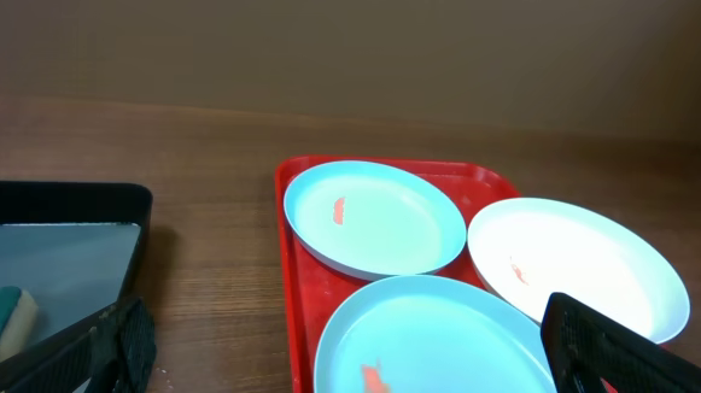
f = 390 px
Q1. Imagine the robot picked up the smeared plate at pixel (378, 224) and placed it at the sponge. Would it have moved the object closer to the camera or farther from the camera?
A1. closer

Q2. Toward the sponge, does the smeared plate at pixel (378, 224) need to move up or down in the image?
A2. down

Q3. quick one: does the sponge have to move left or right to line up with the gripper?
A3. right

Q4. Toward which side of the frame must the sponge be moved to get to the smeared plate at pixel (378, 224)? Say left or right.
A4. right

